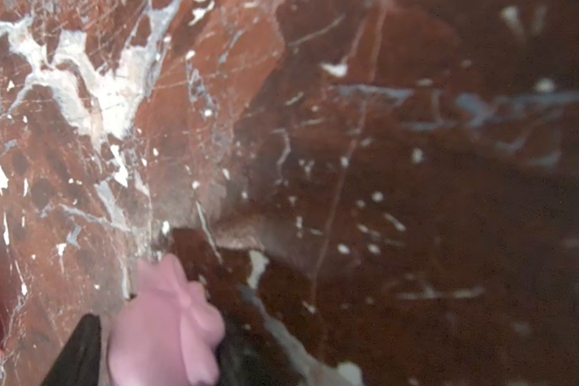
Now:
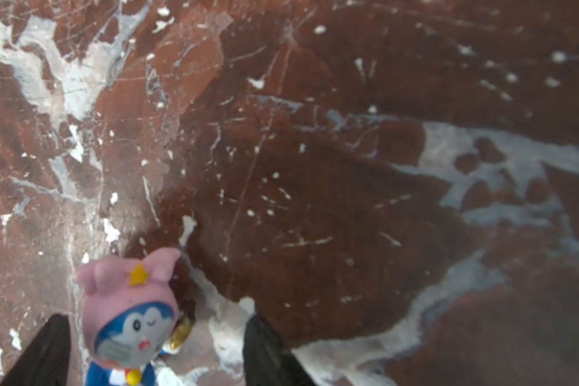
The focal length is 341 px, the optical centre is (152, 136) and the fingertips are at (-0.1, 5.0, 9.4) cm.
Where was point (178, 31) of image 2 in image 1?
[220, 18]
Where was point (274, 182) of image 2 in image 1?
[376, 206]
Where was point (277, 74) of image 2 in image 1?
[366, 52]
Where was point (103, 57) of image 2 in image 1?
[137, 63]
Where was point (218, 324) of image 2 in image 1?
out of view
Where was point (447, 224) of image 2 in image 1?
out of view
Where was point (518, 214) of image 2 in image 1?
out of view
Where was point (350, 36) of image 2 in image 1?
out of view
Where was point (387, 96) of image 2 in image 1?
[574, 62]
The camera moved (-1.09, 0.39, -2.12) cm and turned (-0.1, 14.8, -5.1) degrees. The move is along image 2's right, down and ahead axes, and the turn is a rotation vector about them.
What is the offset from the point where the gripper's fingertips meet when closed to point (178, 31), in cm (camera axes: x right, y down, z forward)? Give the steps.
Same point in image 1: (220, 18)
Lens distortion: small
With the camera's turn undone = (220, 18) rotated by (0.1, -14.8, 5.1) degrees = (141, 22)
Shift in x = 141 − 178 = -37 px
Pixels from centre = 141 − 152 = -11 px
Depth = (focal length × move right − pixels from centre × move ahead) / shift = (341 × (-1.09) − (-11) × (-2.12)) / (-37) = (-371.69 − 23.32) / (-37) = -395.01 / (-37) = 10.7 cm
Right of the camera ≈ 0.8 cm
Down from the camera ≈ -3.1 cm
Offset = (right, down, depth) − fingertips = (0.8, -3.1, 10.7) − (-0.1, 5.0, 9.4) = (0.9, -8.1, 1.3) cm
Between the fingers? no
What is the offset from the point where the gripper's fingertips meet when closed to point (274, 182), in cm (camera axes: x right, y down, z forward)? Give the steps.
Same point in image 1: (376, 206)
Lens distortion: small
With the camera's turn undone = (376, 206) rotated by (0.1, -14.8, 5.1) degrees = (260, 211)
Shift in y = 211 − 182 = 29 px
Pixels from centre = 211 − 136 = 75 px
Depth = (focal length × move down − pixels from centre × move ahead) / shift = (341 × 0.39 − 75 × (-2.12)) / 29 = (132.99 − (-159)) / 29 = 291.99 / 29 = 10.1 cm
Right of the camera = (x − centre x) × depth / focal length = (274 − 152) × 10.1 / 341 = 3.6 cm
Down from the camera = (y − centre y) × depth / focal length = (182 − 136) × 10.1 / 341 = 1.4 cm
Offset = (right, down, depth) − fingertips = (3.6, 1.4, 10.1) − (-0.1, 5.0, 9.4) = (3.7, -3.6, 0.7) cm
Between the fingers? no
